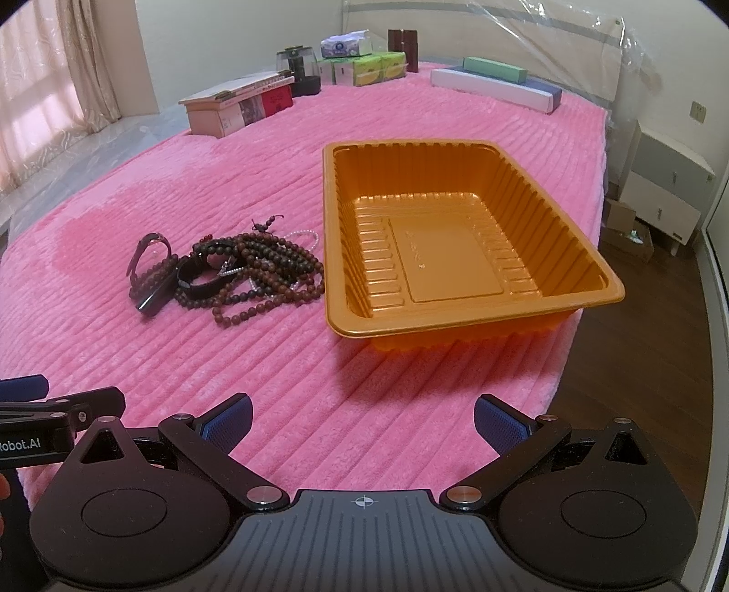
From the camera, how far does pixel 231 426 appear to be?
108mm

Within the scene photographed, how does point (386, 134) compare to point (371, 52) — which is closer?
point (386, 134)

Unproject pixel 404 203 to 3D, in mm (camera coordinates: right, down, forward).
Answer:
(47, -125, 366)

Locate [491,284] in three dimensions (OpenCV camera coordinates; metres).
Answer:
(0.111, -0.027, 0.280)

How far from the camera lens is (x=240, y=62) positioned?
1.189 m

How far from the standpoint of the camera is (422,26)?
1.269 metres

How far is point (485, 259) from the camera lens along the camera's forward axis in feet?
0.988

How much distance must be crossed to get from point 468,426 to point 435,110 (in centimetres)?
66.0

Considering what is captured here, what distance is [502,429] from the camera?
0.104 meters

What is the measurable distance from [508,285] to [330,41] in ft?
3.148

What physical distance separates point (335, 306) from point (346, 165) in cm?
22.3

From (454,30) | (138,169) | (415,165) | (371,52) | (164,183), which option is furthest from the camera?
(454,30)

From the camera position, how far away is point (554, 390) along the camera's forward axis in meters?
0.215

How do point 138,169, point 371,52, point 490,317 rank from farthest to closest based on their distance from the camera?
1. point 371,52
2. point 138,169
3. point 490,317

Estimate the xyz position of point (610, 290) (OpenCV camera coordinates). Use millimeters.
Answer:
(168, -18, 187)

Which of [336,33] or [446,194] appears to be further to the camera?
[336,33]

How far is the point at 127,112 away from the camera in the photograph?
4.027 feet

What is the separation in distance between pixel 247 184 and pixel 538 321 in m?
0.398

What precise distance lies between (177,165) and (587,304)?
0.661 meters

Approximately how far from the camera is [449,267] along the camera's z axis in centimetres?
29.5

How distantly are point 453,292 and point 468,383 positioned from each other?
8.6cm

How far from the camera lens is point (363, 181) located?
1.197ft

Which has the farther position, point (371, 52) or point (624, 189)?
point (624, 189)
